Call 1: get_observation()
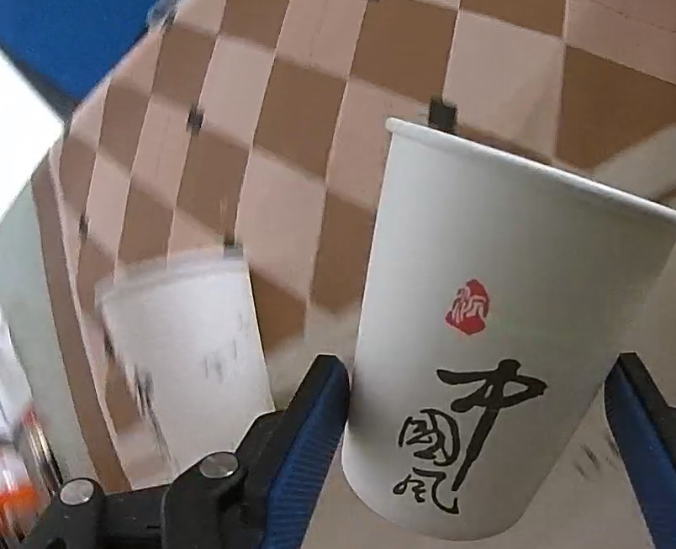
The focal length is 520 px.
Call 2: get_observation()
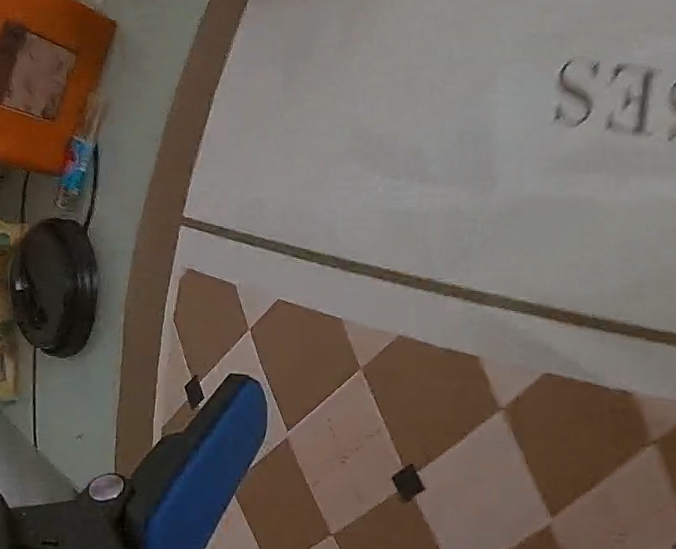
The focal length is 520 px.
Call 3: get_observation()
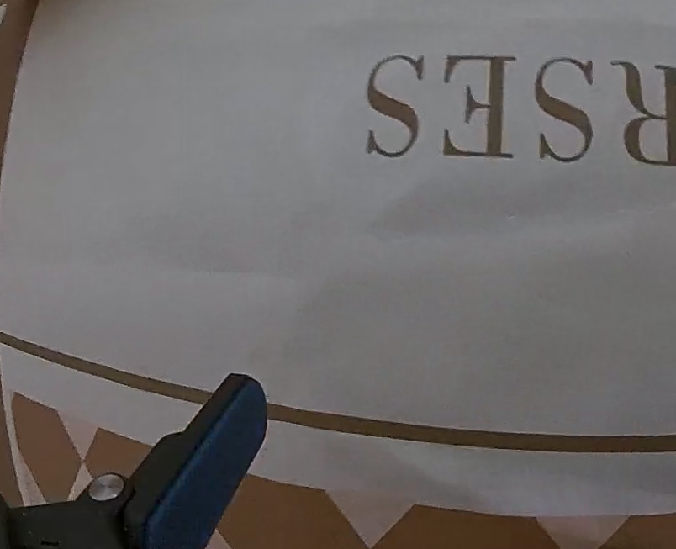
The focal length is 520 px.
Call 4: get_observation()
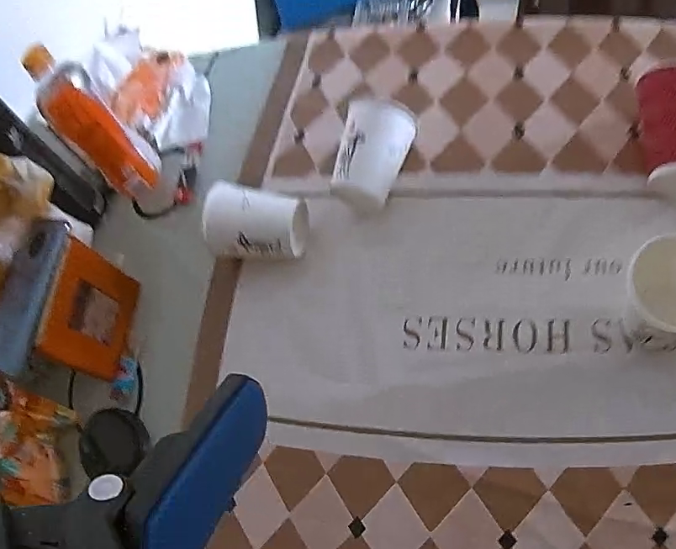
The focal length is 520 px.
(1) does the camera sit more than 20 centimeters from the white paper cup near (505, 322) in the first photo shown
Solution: no
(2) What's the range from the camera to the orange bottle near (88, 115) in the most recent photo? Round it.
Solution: about 48 centimeters
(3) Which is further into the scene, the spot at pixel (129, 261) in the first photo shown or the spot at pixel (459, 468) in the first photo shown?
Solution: the spot at pixel (129, 261) in the first photo shown
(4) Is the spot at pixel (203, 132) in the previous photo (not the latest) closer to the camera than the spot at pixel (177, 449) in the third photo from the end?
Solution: no
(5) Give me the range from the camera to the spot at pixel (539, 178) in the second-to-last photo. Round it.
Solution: about 12 centimeters
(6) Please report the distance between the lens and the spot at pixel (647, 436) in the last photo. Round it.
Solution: about 34 centimeters
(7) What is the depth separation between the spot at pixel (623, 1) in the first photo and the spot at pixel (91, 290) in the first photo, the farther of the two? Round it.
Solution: about 15 centimeters
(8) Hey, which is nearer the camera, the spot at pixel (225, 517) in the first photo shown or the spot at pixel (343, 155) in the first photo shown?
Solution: the spot at pixel (225, 517) in the first photo shown
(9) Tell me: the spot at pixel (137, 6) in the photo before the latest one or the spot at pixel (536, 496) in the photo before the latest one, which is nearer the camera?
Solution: the spot at pixel (536, 496) in the photo before the latest one
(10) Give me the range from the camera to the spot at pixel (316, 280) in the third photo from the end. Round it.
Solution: about 22 centimeters
